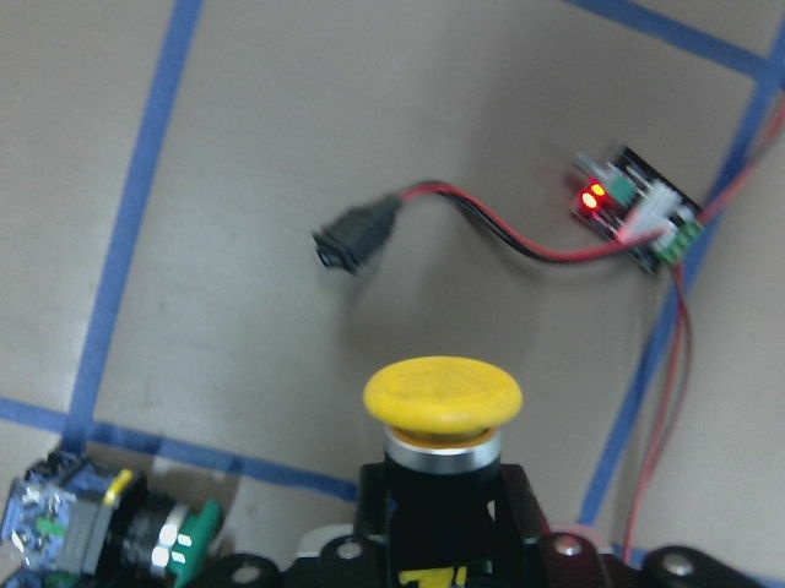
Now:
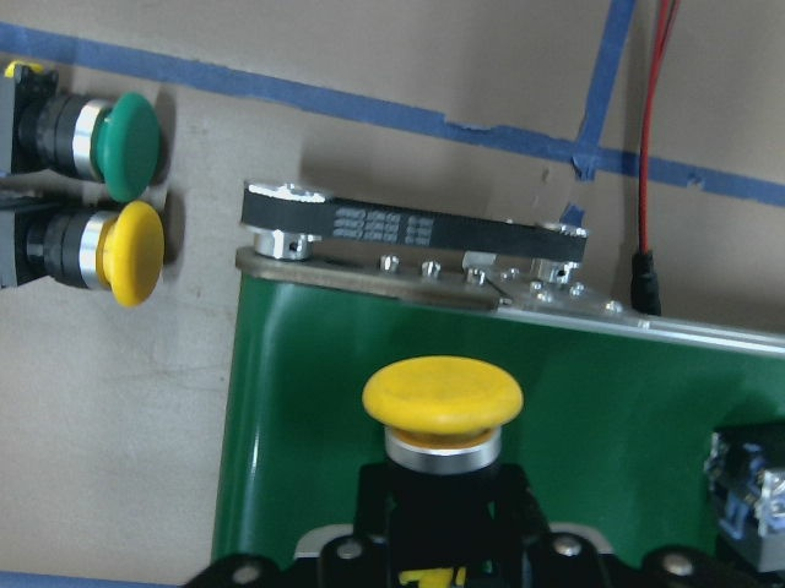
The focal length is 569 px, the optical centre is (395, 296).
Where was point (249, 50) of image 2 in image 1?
[306, 454]
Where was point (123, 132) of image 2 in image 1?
[196, 551]
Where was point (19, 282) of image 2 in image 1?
out of view
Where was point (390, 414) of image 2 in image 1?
moved
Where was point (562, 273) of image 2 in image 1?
out of view
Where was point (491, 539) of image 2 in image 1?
on the gripper
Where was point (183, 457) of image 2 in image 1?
out of view
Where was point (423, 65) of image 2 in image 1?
hidden
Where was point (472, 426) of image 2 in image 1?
moved
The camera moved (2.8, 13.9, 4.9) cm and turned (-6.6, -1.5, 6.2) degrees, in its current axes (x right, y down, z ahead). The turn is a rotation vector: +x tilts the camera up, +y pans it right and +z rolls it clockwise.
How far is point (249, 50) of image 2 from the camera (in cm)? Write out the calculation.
Same point in image 1: (306, 454)
Lens distortion: small
With the camera's turn undone = (306, 454) rotated by (6.6, 1.5, -6.2) degrees = (337, 393)
Parallax in y = 393 - 50 = 343 px
Pixels from centre = 393 - 296 = 97 px
Depth = (focal length * move down - pixels from centre * move ahead) / parallax = (569 * 13.9 - 97 * 4.9) / 343 = (7909.1 - 475.3) / 343 = 7433.8 / 343 = 21.7 cm
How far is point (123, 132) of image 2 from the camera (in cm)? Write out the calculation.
Same point in image 1: (196, 551)
Lens distortion: small
With the camera's turn undone = (196, 551) rotated by (6.6, 1.5, -6.2) degrees = (245, 492)
Parallax in y = 492 - 132 = 360 px
Pixels from centre = 492 - 296 = 196 px
Depth = (focal length * move down - pixels from centre * move ahead) / parallax = (569 * 13.9 - 196 * 4.9) / 360 = (7909.1 - 960.4) / 360 = 6948.7 / 360 = 19.3 cm
